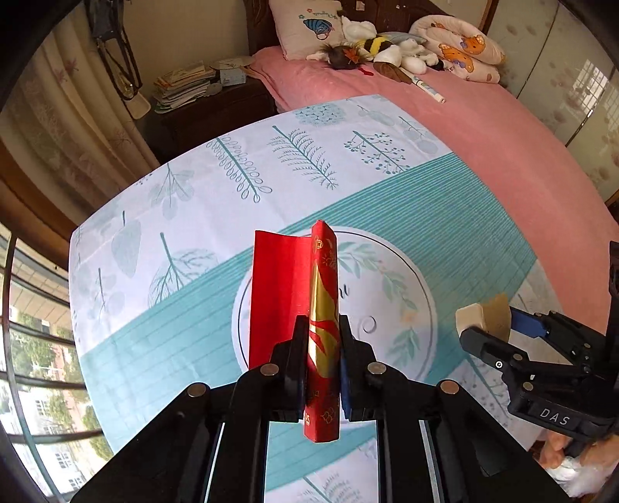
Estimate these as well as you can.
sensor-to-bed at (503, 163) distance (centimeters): 56.9
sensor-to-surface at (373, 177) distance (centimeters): 29.7
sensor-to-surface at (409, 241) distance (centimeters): 26.3
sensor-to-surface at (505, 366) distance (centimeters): 10.6
